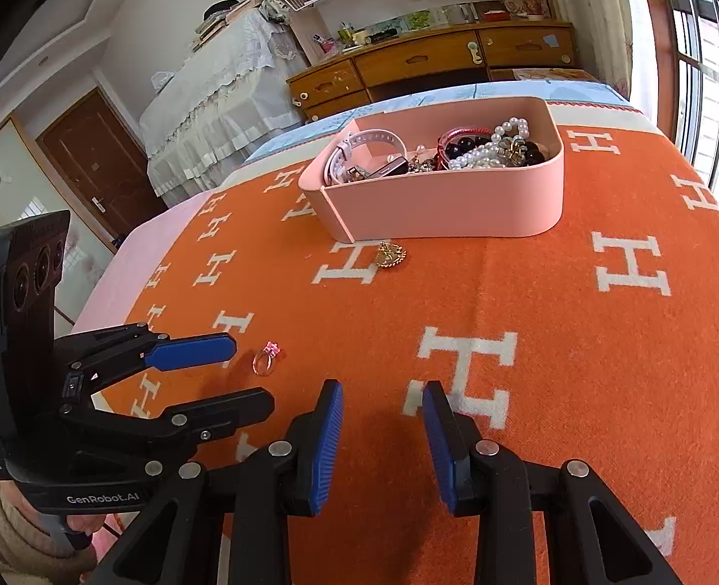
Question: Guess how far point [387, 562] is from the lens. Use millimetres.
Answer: I'd say 84 millimetres.

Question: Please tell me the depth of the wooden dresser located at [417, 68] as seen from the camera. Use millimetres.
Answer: Depth: 914 millimetres.

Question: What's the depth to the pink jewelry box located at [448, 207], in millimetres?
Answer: 159 millimetres from the camera.

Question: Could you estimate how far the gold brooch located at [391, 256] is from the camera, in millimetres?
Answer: Somewhere near 183 millimetres.

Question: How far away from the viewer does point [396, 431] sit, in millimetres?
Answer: Roughly 120 millimetres from the viewpoint.

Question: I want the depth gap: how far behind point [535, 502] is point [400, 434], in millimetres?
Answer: Estimated 62 millimetres.

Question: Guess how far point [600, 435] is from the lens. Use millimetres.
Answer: That's 80 millimetres.

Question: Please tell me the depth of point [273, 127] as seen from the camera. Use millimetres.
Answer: That's 1263 millimetres.

